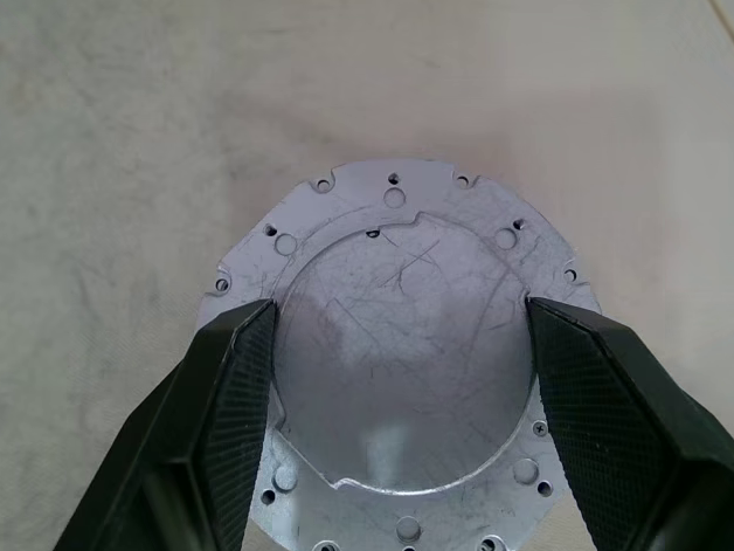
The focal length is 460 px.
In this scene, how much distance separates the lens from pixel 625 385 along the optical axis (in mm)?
66

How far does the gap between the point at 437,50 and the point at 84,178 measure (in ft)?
0.42

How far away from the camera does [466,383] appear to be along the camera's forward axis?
0.10 m

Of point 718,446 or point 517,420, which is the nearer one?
point 718,446

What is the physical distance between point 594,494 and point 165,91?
16.7 centimetres

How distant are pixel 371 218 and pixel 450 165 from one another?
2.3 centimetres

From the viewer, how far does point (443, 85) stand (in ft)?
0.52

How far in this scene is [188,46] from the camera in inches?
6.29

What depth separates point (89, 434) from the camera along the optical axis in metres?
0.13

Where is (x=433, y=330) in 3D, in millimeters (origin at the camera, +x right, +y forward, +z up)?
(14, 99, -12)

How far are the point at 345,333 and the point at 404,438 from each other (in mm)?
25

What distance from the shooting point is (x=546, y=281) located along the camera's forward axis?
105mm

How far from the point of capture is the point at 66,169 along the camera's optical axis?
0.491 feet

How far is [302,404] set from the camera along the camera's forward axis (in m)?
0.10

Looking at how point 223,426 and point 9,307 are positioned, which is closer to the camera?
point 223,426

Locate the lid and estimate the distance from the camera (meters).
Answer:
[394, 345], 0.098 meters

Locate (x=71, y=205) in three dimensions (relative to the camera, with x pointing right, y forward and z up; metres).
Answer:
(-0.096, 0.147, 0.023)

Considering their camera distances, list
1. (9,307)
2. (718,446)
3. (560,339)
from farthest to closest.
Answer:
(9,307), (560,339), (718,446)
